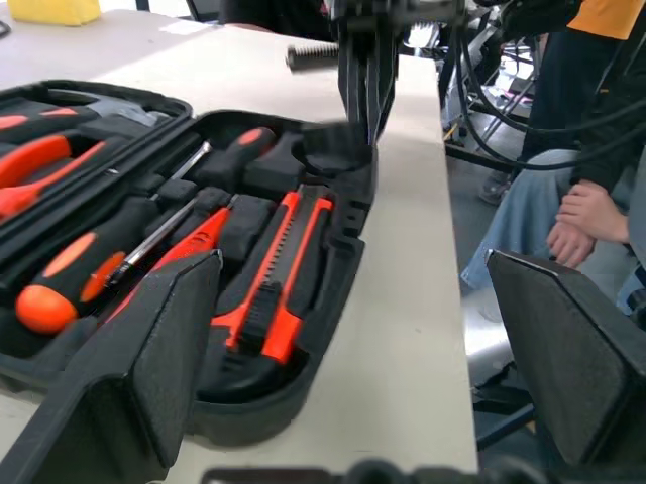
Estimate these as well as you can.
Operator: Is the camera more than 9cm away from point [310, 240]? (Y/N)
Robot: Y
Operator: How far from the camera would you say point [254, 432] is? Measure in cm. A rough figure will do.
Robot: Maybe 13cm.
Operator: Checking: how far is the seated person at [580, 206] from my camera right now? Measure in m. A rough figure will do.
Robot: 0.75m.
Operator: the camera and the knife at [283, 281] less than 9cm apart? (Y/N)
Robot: N
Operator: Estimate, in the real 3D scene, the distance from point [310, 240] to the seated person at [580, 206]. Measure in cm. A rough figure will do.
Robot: Somewhere around 74cm.
